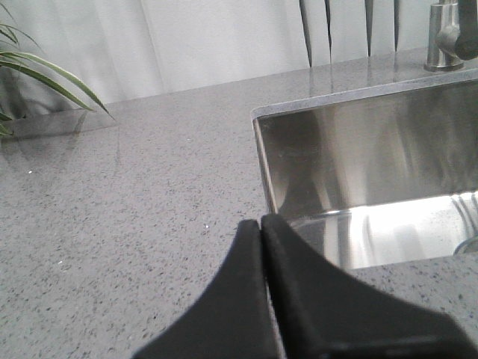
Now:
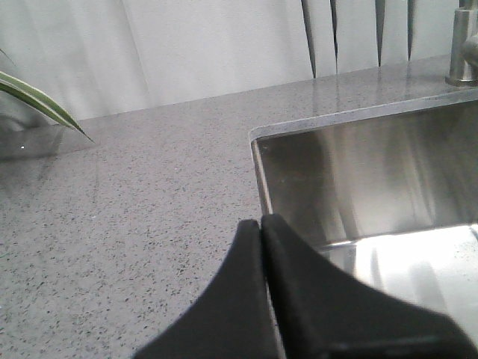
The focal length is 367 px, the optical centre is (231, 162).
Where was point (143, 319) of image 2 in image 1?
[169, 236]
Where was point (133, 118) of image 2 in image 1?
[148, 102]
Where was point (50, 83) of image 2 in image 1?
[74, 71]
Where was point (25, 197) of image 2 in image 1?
[60, 163]
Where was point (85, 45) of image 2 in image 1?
[106, 36]
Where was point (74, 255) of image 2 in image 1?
[109, 200]
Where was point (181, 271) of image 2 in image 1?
[196, 207]
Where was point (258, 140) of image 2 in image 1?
[258, 118]
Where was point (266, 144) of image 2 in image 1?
[266, 123]
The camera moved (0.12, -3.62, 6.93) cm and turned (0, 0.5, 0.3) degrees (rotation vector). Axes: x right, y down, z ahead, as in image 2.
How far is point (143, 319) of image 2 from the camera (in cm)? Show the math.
Same point in image 1: (169, 236)
Lens distortion: small
Without the rotation = (169, 236) rotated by (0, -0.5, -0.3) degrees = (166, 236)
Shift in y = 236 - 319 = -83 px
Pixels from centre = 236 - 162 = 74 px
Depth = (focal length * move down - pixels from centre * move ahead) / shift = (367 * (-3.62) - 74 * 6.93) / (-83) = (-1328.54 - 512.82) / (-83) = -1841.36 / (-83) = 22.2 cm
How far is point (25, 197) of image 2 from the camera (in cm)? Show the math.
Same point in image 1: (60, 163)
Lens distortion: small
Without the rotation = (60, 163) rotated by (0, -0.5, -0.3) degrees = (56, 164)
Shift in y = 164 - 197 = -33 px
Pixels from centre = 164 - 162 = 2 px
Depth = (focal length * move down - pixels from centre * move ahead) / shift = (367 * (-3.62) - 2 * 6.93) / (-33) = (-1328.54 - 13.86) / (-33) = -1342.4 / (-33) = 40.7 cm
